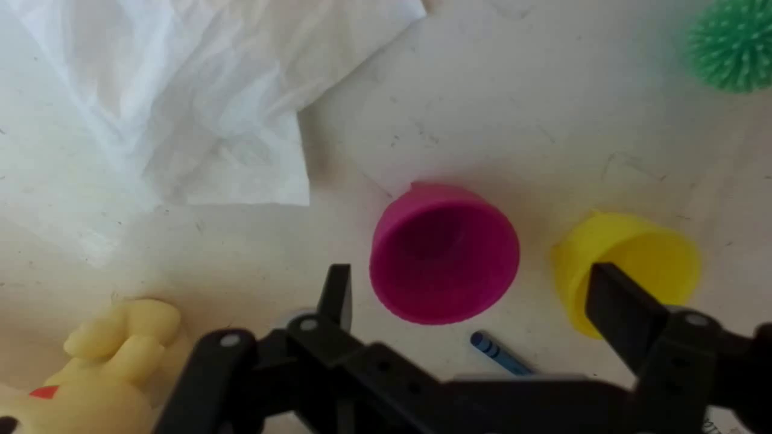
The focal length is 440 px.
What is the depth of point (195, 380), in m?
0.09
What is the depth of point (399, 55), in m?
0.16
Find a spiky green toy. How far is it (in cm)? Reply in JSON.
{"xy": [730, 38], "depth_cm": 15.5}
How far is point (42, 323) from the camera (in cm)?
20.0
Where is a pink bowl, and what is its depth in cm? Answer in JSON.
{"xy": [446, 246], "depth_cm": 20.4}
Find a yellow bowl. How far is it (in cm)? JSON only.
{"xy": [617, 239], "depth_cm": 17.9}
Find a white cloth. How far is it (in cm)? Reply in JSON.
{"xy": [191, 74], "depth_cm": 13.7}
